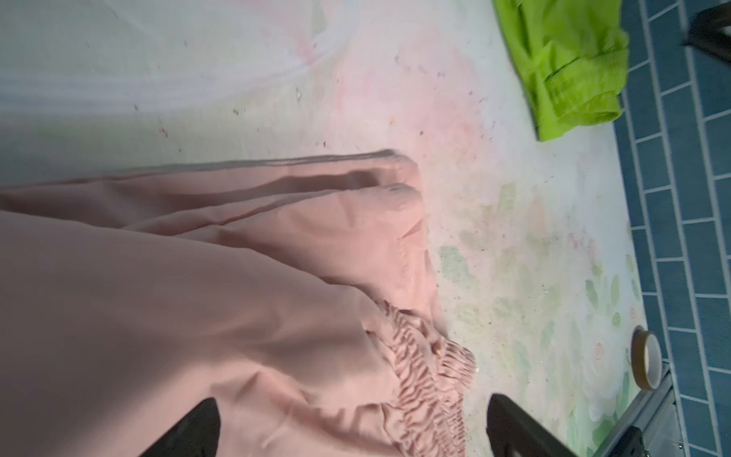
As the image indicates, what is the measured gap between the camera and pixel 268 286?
0.466 feet

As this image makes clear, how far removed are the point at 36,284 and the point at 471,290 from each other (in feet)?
0.97

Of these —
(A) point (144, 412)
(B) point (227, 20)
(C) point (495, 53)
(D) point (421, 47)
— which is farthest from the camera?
(C) point (495, 53)

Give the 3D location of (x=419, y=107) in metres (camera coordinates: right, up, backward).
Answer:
(0.048, 0.102, -0.262)

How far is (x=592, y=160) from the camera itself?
484 mm

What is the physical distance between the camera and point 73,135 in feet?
0.41

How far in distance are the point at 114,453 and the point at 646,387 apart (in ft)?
2.35

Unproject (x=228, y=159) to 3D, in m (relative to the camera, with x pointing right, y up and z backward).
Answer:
(-0.083, 0.038, -0.164)

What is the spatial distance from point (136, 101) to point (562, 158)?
1.618 ft

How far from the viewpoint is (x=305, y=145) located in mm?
192

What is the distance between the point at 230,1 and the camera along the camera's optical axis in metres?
0.18

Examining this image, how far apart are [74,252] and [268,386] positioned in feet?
0.34

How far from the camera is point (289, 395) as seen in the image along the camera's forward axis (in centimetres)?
14.4

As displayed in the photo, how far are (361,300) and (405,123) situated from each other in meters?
0.15

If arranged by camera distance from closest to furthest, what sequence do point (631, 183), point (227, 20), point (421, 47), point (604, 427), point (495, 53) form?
point (227, 20) < point (421, 47) < point (495, 53) < point (604, 427) < point (631, 183)

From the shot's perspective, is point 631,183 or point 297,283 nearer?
point 297,283

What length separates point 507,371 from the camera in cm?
29.1

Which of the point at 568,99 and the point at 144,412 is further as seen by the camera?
the point at 568,99

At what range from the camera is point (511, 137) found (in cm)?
34.8

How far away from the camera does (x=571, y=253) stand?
407 millimetres

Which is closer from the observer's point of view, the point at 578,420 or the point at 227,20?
the point at 227,20

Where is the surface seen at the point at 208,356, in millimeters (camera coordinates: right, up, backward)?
(-76, -57, -124)
